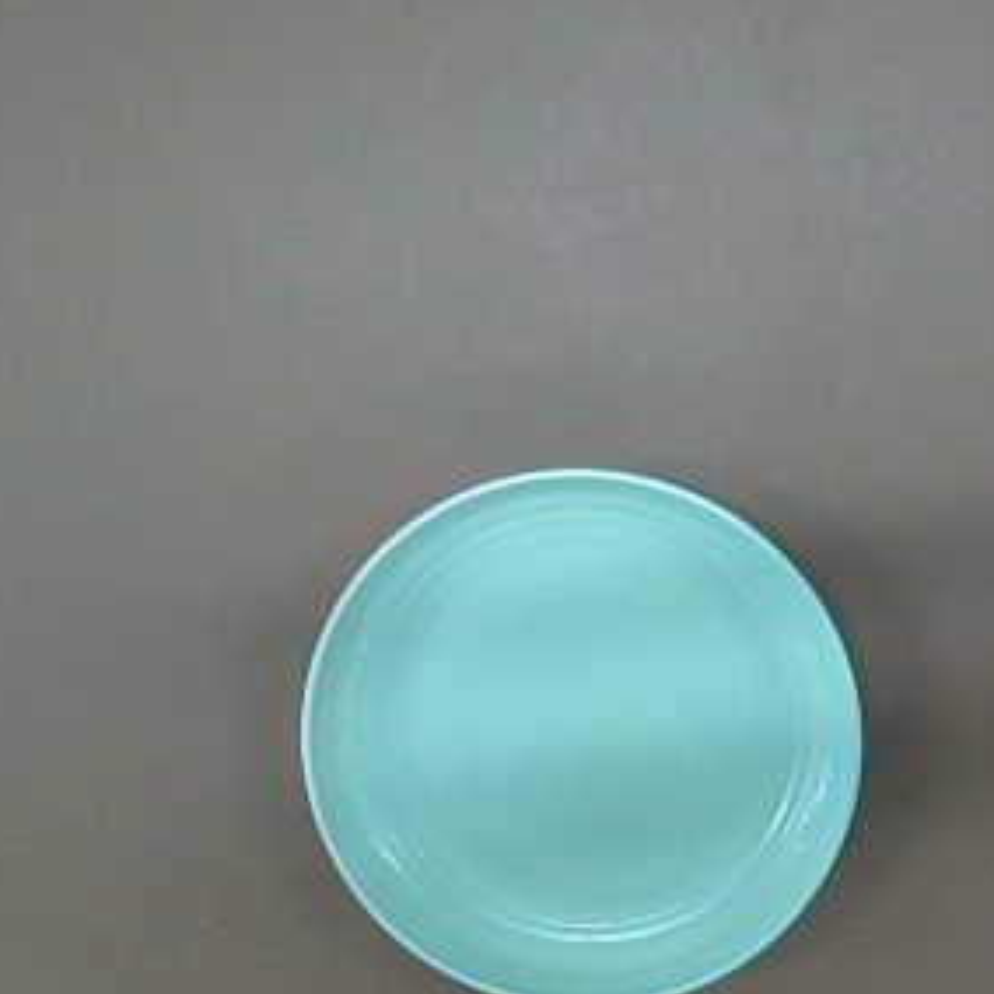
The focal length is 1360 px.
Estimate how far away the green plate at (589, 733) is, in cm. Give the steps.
Actual size ≈ 19.6 cm
Edges: (302, 740), (859, 740)
Size in the image = 859 − 302 = 557 px
Depth = focal length × actual size ÷ size in the image = 1360 × 19.6 ÷ 557 = 47.9 cm
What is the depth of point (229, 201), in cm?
47.2
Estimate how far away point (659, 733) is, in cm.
49.9
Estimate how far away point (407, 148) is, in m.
0.467
